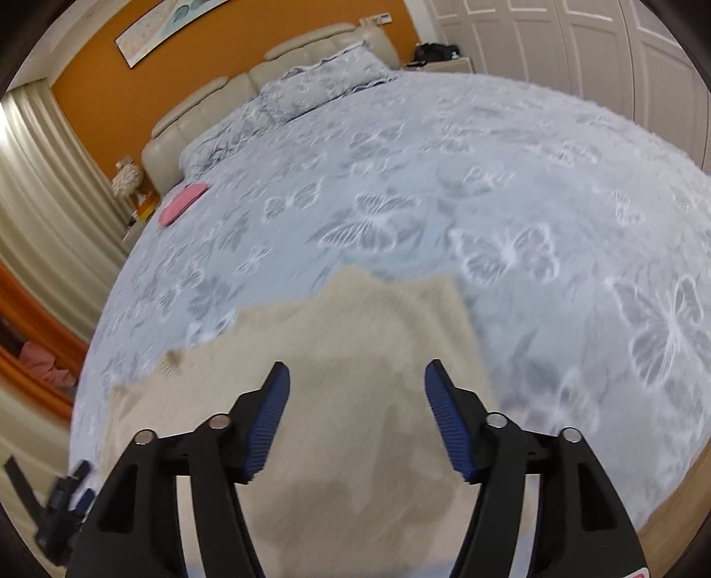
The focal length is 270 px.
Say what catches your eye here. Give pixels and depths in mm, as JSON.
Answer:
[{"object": "pillows", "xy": [311, 88], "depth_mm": 1064}]

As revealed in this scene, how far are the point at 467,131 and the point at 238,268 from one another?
0.492 meters

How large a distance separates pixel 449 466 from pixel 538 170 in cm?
38.6

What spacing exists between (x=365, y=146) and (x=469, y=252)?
0.409 m

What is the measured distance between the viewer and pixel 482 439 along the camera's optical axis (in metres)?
0.067

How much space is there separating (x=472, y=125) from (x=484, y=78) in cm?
59.3

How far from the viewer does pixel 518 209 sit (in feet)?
0.887

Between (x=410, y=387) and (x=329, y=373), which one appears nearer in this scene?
(x=410, y=387)

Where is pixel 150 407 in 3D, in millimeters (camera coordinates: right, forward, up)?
(-257, 252, -136)

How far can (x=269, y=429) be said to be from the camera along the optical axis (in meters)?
0.083

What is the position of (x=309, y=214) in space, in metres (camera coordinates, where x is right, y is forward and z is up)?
(-0.077, 0.428, 0.137)

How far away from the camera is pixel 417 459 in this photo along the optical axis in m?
0.153

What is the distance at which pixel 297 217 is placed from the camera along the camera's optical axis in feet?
1.439

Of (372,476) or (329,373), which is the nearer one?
(372,476)

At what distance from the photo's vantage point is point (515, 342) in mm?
191

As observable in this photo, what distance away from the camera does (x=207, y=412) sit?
8.73 inches

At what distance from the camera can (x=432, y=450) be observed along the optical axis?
0.154 meters

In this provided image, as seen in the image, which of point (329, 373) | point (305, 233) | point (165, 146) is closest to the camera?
point (329, 373)
